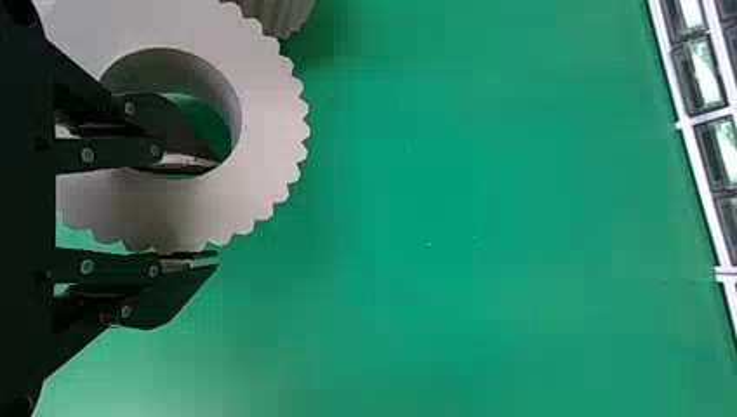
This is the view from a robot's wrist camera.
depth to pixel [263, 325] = 0.216m
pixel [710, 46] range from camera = 0.363m
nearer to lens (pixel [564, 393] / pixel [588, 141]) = Pixel [564, 393]
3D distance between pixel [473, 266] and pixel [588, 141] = 0.177m
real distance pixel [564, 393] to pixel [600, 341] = 0.059m
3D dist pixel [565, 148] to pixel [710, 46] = 0.194m
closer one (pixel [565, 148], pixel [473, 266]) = Pixel [473, 266]
